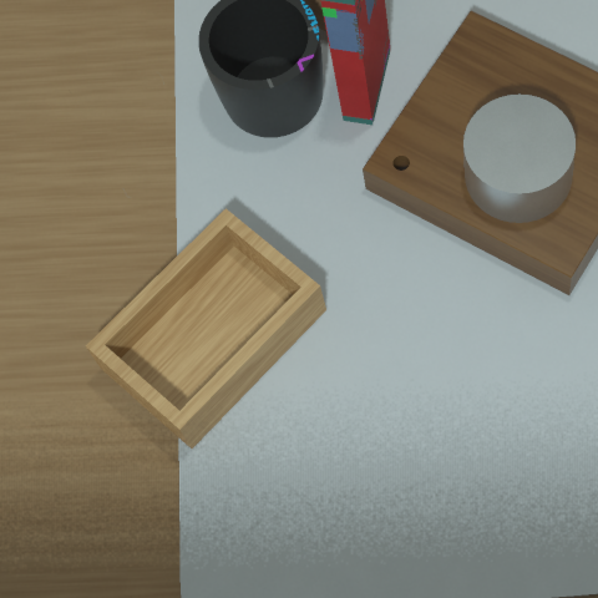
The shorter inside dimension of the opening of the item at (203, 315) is 4.9 cm.
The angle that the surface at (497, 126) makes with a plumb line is 90 deg.
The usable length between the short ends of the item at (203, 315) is 7.9 cm.
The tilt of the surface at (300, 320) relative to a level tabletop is 90 deg.
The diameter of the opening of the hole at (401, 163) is 0.8 cm.
